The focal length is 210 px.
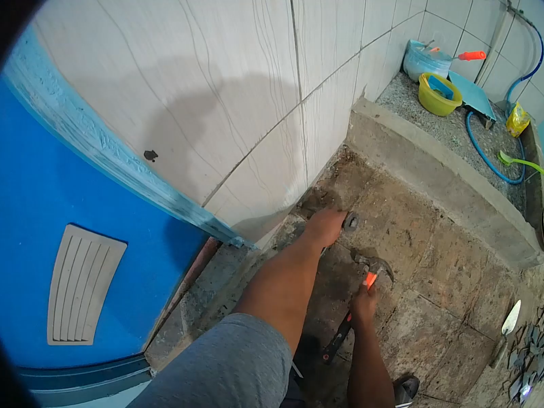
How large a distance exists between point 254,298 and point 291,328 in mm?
57

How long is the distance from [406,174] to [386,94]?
1.372 feet

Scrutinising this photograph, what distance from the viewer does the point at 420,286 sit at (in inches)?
20.29

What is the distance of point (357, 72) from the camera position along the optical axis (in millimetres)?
431

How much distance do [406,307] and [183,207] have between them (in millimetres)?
667

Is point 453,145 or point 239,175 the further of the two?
point 453,145

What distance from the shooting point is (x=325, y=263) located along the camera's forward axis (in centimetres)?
61.9

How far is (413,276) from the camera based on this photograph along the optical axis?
533mm

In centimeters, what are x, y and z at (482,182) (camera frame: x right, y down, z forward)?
(61.0, -6.6, 37.6)

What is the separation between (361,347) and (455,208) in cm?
55.1

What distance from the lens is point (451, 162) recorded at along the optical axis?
436mm

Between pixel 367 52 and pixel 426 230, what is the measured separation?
1.948 feet

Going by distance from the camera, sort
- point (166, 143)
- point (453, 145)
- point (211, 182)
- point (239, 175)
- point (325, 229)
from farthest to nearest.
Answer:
1. point (453, 145)
2. point (325, 229)
3. point (239, 175)
4. point (211, 182)
5. point (166, 143)

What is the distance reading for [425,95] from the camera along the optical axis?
24.14 inches

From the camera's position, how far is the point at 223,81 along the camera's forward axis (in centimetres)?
18.3

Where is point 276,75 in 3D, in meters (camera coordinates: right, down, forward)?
(0.002, -0.167, 0.236)

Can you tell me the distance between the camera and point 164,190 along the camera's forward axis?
268mm

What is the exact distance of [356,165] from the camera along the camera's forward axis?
71.8 centimetres

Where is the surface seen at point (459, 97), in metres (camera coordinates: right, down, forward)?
(0.832, -0.498, 0.571)

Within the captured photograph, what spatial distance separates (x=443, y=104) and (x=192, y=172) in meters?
0.919

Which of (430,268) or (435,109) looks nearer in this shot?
(430,268)

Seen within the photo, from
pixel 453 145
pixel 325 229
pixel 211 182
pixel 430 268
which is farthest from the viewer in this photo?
pixel 453 145

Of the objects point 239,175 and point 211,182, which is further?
point 239,175
